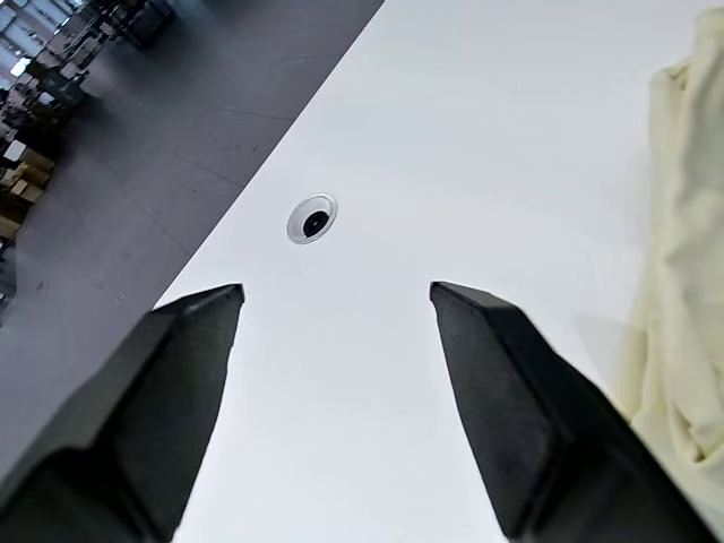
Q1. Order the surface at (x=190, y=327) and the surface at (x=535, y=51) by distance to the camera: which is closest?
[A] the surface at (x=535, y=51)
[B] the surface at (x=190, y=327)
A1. [B]

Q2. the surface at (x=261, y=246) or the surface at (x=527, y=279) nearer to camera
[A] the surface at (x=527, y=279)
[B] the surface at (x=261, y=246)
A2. [A]

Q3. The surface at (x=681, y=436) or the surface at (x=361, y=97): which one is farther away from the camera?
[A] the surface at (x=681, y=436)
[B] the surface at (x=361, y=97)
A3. [B]

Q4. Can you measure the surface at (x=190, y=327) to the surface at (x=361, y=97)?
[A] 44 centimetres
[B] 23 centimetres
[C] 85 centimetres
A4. [A]

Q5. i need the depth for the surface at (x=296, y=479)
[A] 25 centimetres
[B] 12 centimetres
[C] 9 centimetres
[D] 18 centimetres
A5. [A]

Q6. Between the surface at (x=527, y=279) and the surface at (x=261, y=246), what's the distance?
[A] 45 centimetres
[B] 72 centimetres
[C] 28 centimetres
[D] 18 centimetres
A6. [C]

